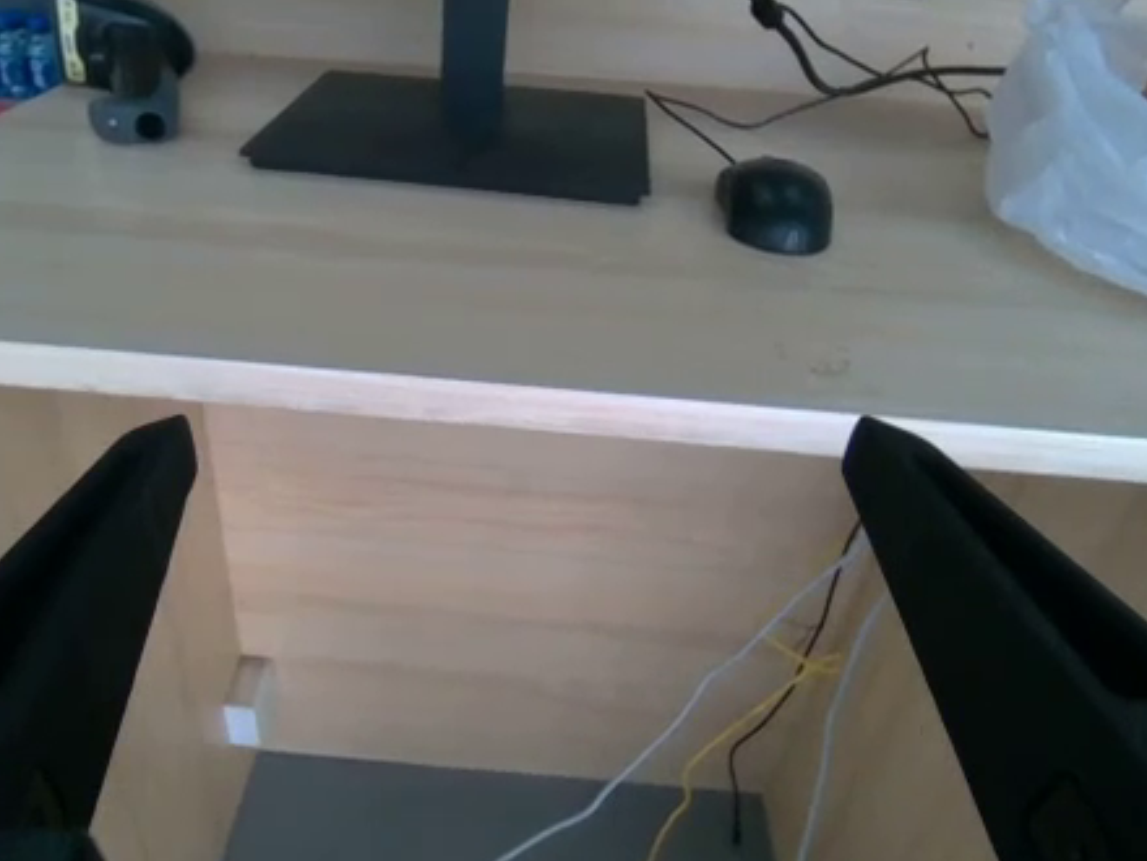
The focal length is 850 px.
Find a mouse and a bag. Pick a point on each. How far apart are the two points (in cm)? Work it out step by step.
Mouse: at (772, 191), depth: about 40.7 cm
Bag: at (1109, 183), depth: about 38.2 cm
Offset across the image: about 14.6 cm
Depth offset = 40.7 - 38.2 = 2.5 cm
Total distance = sqrt(offset across the image^2 + depth offset^2) = sqrt(14.6^2 + 2.5^2) = 14.8 cm
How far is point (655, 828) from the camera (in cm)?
111.0
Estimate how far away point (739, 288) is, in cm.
36.6
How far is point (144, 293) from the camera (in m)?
0.316
